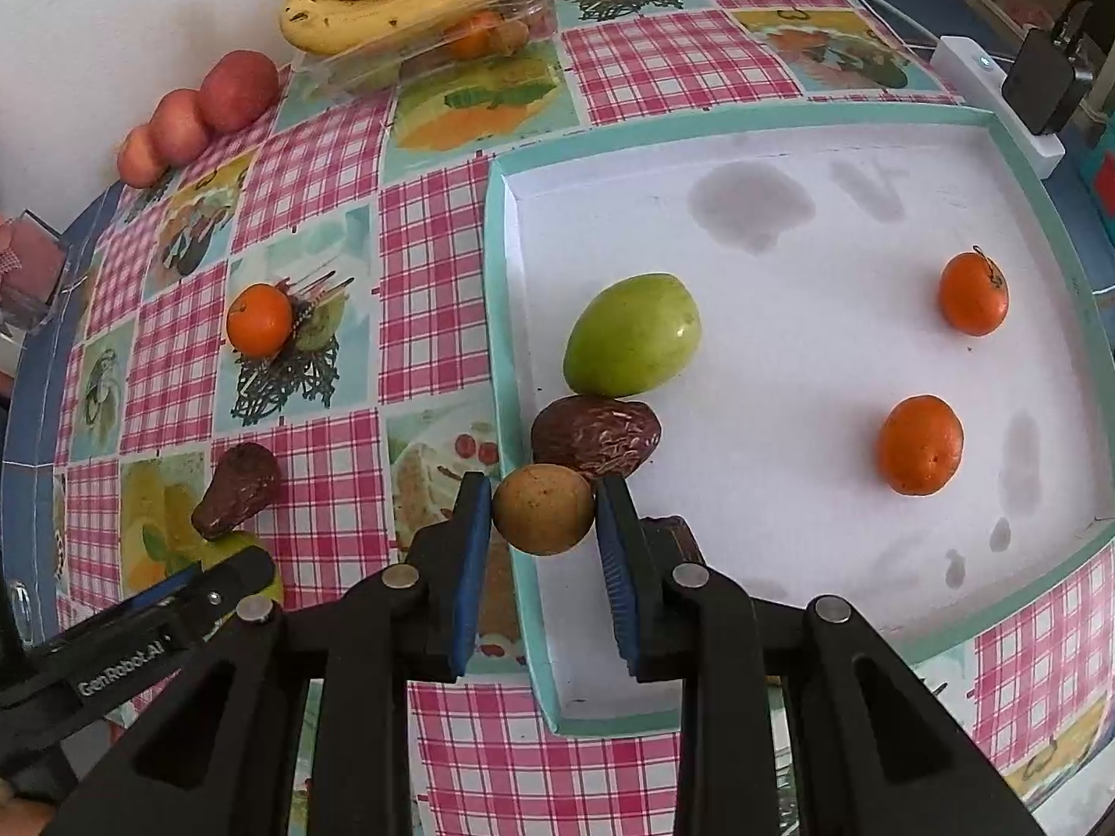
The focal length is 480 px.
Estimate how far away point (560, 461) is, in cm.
15.3
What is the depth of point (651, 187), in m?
0.207
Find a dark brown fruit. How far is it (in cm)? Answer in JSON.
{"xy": [596, 435], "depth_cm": 15.1}
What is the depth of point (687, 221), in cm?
19.8
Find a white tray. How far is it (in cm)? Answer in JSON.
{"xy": [800, 529], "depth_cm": 14.9}
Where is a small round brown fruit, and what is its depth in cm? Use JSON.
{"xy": [543, 510], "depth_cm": 11.1}
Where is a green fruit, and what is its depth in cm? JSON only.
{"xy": [633, 334], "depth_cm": 15.3}
